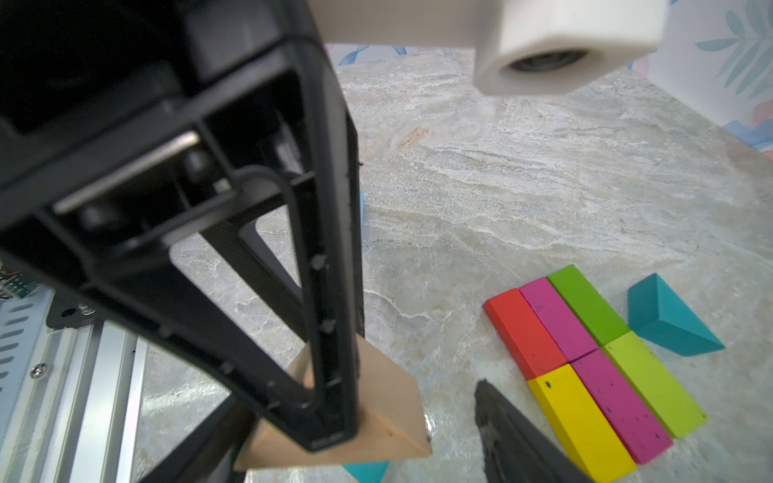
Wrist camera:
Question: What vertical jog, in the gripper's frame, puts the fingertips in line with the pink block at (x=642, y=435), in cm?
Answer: You need 9.7 centimeters down.

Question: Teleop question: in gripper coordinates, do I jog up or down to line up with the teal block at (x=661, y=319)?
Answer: The gripper should go down.

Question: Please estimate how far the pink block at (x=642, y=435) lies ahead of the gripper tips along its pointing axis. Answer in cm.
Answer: That'd be 4.5 centimeters.

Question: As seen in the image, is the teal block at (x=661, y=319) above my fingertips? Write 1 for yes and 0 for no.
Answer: 1.

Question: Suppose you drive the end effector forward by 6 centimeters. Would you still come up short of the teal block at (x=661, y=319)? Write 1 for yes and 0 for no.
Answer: 1

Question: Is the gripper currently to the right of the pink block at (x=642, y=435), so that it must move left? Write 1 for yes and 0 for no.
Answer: 0

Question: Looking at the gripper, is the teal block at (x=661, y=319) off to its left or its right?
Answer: My answer: right.

